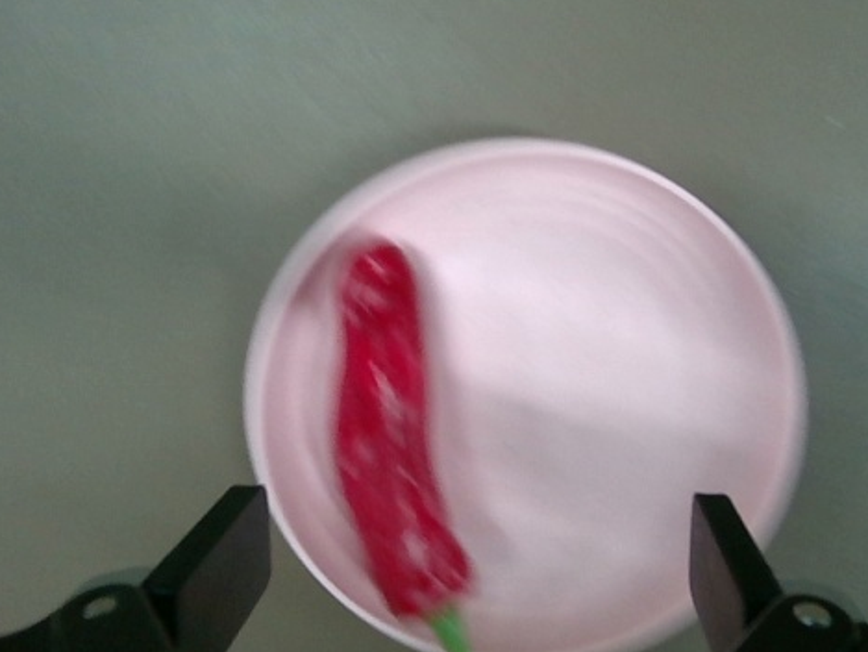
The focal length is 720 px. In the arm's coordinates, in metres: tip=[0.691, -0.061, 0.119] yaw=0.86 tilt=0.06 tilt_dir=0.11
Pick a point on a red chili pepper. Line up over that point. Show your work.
Red chili pepper: at (393, 421)
Where the gripper would land: (487, 383)
Gap right in the picture ≈ -0.034 m
Gap up in the picture ≈ -0.005 m
Picture right, in the arm's axes = (cos(yaw), sin(yaw)) = (cos(0.86), sin(0.86)) = (0.652, 0.758)
Picture up, in the arm's axes = (-sin(yaw), cos(yaw)) = (-0.758, 0.652)
Move = gap right * picture right + gap up * picture up = -0.034 * (0.652, 0.758) + (-0.005) * (-0.758, 0.652) = (-0.018, -0.029) m
Goal = tip + move = (0.691, -0.061) + (-0.018, -0.029) = (0.673, -0.090) m
Length of the move = sqrt((-0.018)^2 + (-0.029)^2) = 0.034 m
Already lined up (within 0.02 m)? 0.034 >= 0.02, so no
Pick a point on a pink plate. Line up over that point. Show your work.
Pink plate: at (630, 365)
Where the gripper would land: (487, 383)
Gap right in the picture ≈ 0.056 m
Gap up in the picture ≈ 0.006 m
Picture right, in the arm's axes = (cos(yaw), sin(yaw)) = (cos(0.86), sin(0.86)) = (0.652, 0.758)
Picture up, in the arm's axes = (-sin(yaw), cos(yaw)) = (-0.758, 0.652)
Move = gap right * picture right + gap up * picture up = 0.056 * (0.652, 0.758) + 0.006 * (-0.758, 0.652) = (0.032, 0.046) m
Goal = tip + move = (0.691, -0.061) + (0.032, 0.046) = (0.723, -0.015) m
Length of the move = sqrt(0.032^2 + 0.046^2) = 0.056 m
Already lined up (within 0.02 m)? 0.056 >= 0.02, so no
